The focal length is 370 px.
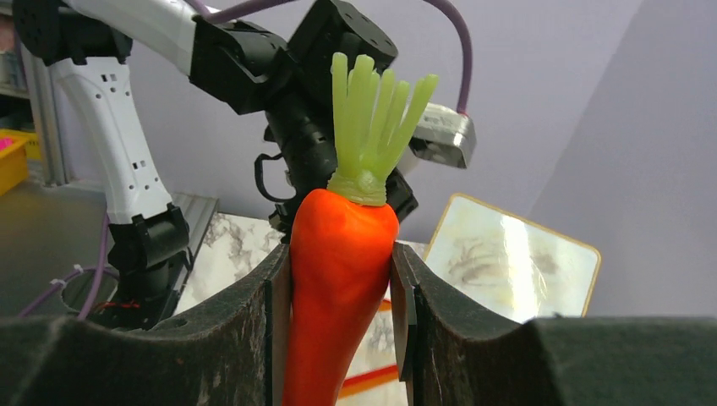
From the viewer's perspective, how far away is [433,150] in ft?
0.82

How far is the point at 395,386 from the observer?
1.714 feet

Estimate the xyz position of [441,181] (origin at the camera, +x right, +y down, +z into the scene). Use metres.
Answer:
(0.186, -0.056, 0.845)

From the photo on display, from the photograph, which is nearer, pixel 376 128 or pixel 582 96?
pixel 376 128

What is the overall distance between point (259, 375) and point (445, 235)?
658 millimetres

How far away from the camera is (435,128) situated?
0.24 metres

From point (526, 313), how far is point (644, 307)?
190 mm

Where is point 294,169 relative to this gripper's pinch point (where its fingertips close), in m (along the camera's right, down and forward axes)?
(-0.046, -0.047, 0.141)

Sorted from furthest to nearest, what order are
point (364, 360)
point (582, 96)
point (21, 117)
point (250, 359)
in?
1. point (21, 117)
2. point (582, 96)
3. point (364, 360)
4. point (250, 359)

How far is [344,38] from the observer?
255 mm

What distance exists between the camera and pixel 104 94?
1.362 ft

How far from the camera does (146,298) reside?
51.7 centimetres

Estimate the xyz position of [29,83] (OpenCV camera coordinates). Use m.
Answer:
(-0.559, -0.206, 0.609)

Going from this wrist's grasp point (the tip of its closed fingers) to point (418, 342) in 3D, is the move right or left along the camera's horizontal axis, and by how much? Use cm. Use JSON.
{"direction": "right", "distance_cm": 1.9}

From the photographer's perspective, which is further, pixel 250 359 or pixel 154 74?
pixel 154 74

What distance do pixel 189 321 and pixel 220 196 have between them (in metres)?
0.78

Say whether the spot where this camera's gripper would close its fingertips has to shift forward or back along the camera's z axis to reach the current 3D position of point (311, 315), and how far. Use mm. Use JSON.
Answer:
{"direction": "back", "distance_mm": 24}

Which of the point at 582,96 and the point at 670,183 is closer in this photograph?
the point at 670,183

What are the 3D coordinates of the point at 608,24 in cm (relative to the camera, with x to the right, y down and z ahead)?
(48.5, -35.5, 71.1)

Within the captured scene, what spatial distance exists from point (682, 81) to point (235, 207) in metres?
0.87

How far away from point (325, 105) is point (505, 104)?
59.9 cm

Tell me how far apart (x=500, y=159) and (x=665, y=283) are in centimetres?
38.3

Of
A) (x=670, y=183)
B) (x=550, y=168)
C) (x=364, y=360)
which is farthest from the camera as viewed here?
(x=550, y=168)

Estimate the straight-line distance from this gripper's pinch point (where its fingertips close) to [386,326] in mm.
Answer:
505

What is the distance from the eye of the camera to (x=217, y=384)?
6.0cm

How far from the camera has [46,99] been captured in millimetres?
629

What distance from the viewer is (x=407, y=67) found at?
0.71 meters
